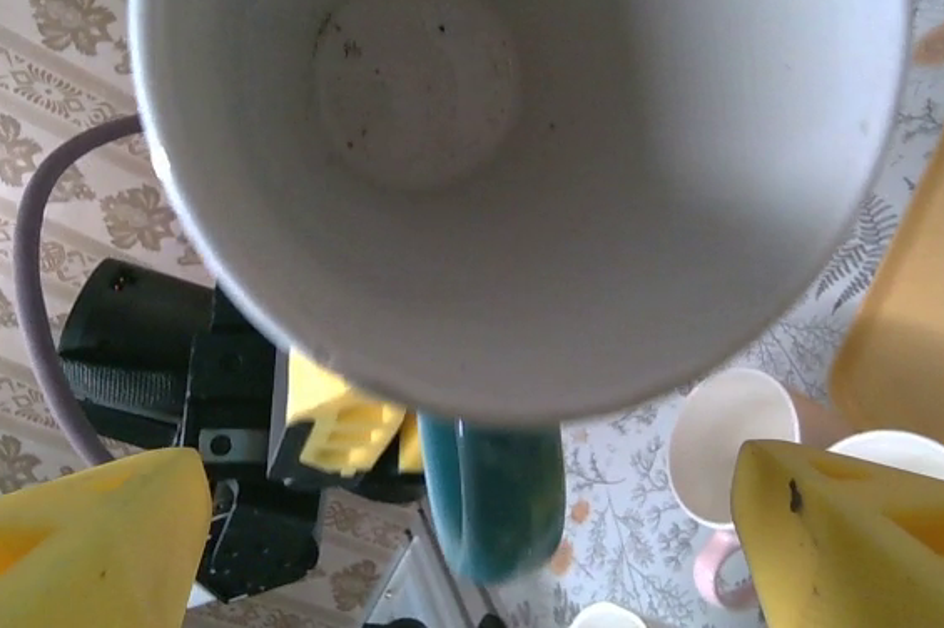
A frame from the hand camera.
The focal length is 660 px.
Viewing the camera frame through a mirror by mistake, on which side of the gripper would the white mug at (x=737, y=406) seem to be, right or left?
left
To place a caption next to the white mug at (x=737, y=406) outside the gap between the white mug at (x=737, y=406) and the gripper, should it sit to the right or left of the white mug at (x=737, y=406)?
right
